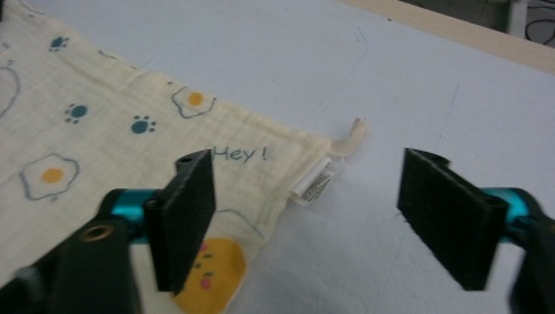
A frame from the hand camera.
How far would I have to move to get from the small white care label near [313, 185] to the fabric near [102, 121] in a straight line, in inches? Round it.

5 inches

